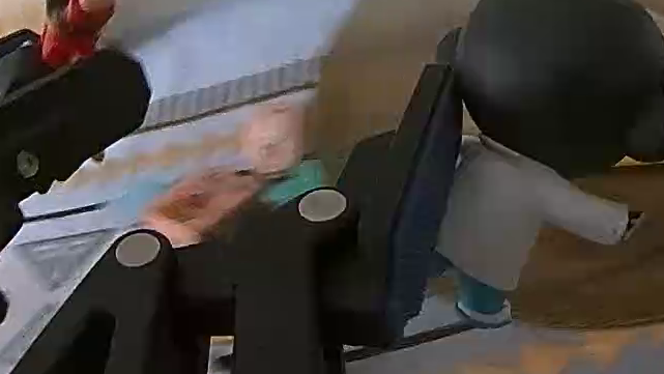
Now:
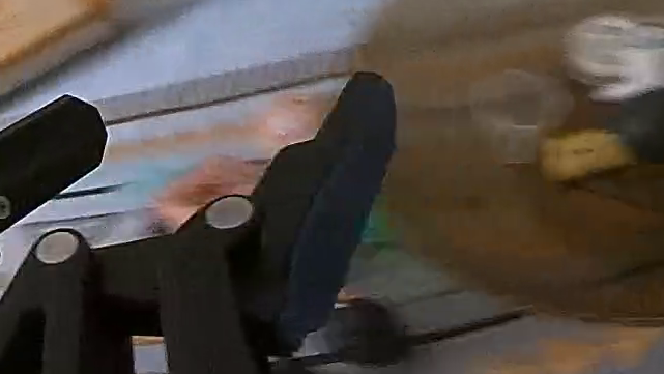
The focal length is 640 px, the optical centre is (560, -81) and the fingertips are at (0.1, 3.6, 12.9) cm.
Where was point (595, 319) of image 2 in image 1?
[566, 321]
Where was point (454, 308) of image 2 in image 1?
[425, 313]
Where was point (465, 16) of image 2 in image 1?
[443, 16]
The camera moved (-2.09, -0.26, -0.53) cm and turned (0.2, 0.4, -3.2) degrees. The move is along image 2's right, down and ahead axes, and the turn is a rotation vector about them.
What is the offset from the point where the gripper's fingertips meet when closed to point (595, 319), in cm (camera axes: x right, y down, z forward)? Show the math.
Match in image 1: (566, 321)
Lens distortion: too large to triangulate
Depth by eye ~ 18.7 cm
Right of the camera ~ 1.2 cm
Down from the camera ~ 13.6 cm
From the fingertips = (right, down, depth) - fingertips = (1.2, 13.6, 18.7) - (0.1, 3.6, 12.9) = (1.1, 10.0, 5.8) cm
If I closed now, would that point be between the fingertips? no
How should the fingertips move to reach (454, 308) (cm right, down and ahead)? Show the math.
Match in image 1: (425, 313)
Lens distortion: too large to triangulate
Depth by eye ~ 24.5 cm
Right of the camera ~ -4.7 cm
Down from the camera ~ 17.3 cm
From the fingertips = (right, down, depth) - fingertips = (-4.7, 17.3, 24.5) - (0.1, 3.6, 12.9) = (-4.8, 13.7, 11.6) cm
If I closed now, would that point be between the fingertips? no
